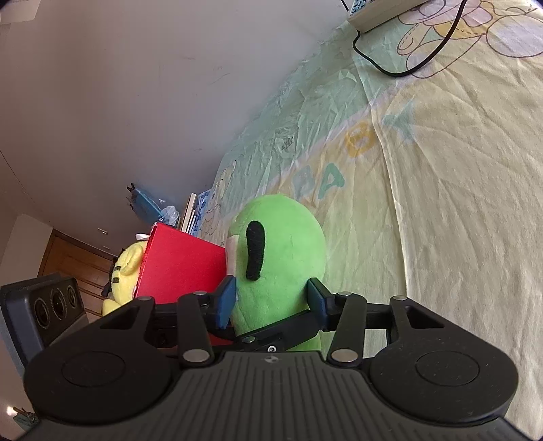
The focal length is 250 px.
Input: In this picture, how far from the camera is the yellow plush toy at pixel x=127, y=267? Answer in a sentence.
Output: Along the camera's viewing axis, the yellow plush toy at pixel x=127, y=267 is 21.8 centimeters out.
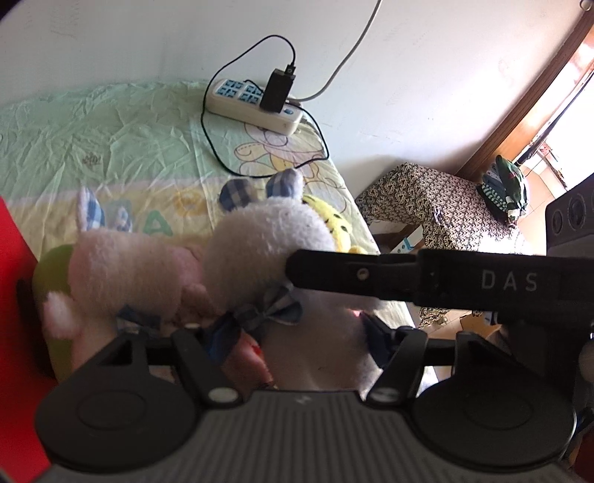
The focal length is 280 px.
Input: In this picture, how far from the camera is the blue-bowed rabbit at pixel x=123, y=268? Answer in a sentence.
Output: Along the camera's viewing axis, the blue-bowed rabbit at pixel x=123, y=268 is 12.1 centimeters out.
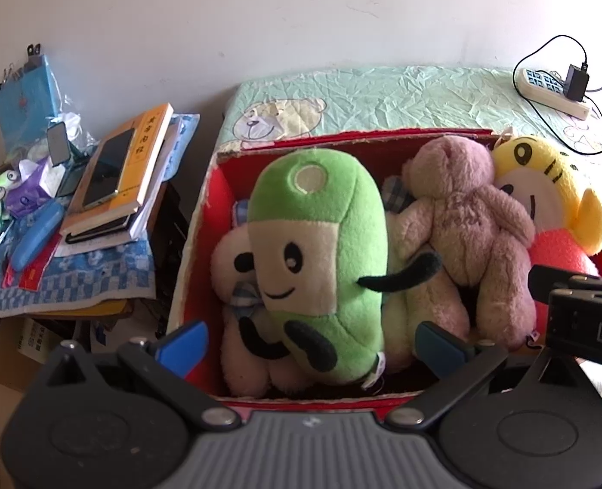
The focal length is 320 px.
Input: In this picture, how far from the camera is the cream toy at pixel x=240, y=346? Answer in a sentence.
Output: Along the camera's viewing axis, the cream toy at pixel x=240, y=346 is 20.0 centimeters out.
